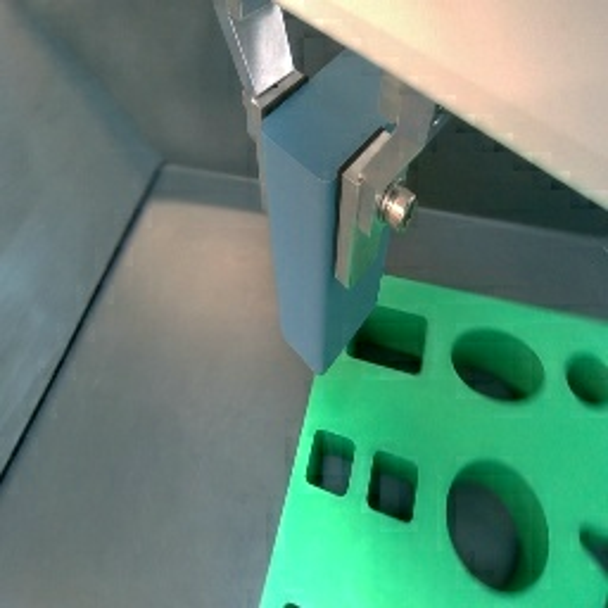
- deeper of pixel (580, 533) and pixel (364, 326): pixel (364, 326)
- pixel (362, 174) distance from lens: 107mm
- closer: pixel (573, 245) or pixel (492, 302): pixel (492, 302)
